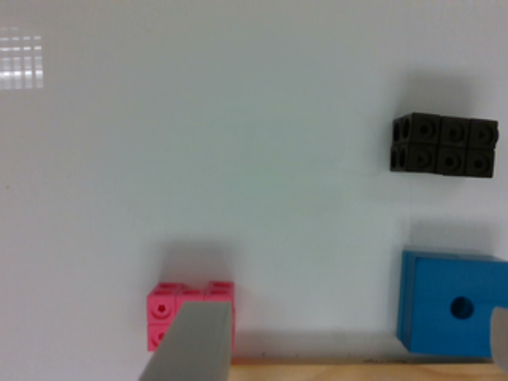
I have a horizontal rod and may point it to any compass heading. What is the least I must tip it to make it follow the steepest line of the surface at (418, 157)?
8°
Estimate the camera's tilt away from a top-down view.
3°
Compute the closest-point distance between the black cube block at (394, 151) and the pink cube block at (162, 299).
17cm
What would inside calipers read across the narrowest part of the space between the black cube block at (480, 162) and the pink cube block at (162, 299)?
21cm
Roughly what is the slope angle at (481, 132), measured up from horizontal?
2°
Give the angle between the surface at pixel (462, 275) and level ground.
1°
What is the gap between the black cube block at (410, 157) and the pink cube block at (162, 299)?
17cm
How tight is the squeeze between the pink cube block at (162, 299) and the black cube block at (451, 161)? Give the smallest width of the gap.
19cm
